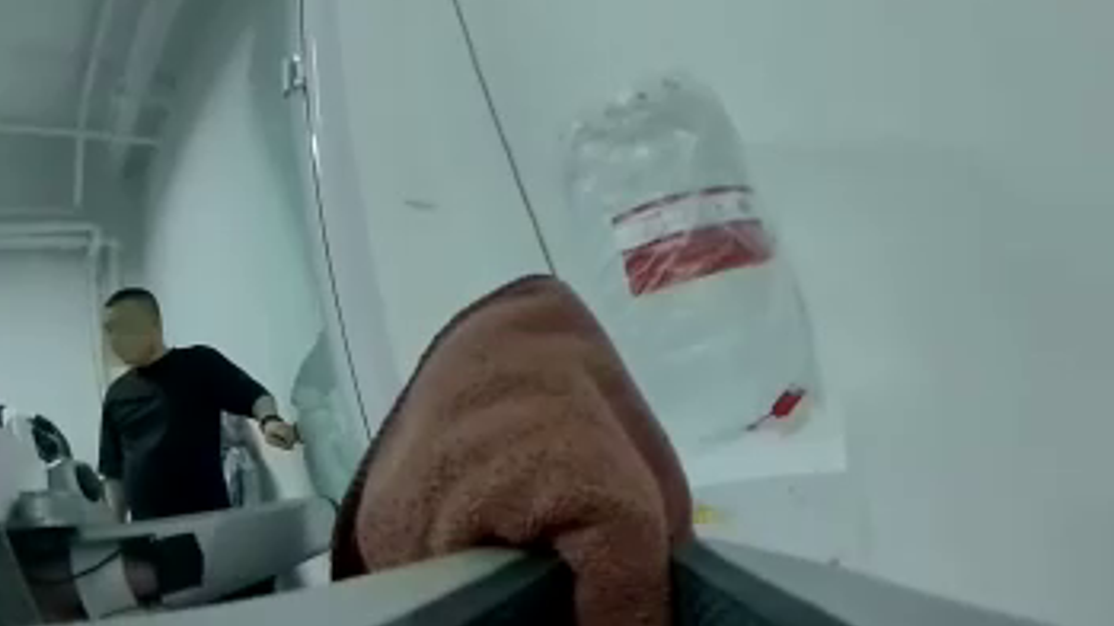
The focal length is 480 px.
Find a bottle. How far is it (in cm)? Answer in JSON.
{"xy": [691, 285], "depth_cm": 52.0}
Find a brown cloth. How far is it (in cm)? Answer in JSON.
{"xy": [518, 439], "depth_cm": 10.1}
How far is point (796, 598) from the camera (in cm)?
7.2
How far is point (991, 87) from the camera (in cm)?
54.1
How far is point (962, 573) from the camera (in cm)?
59.1
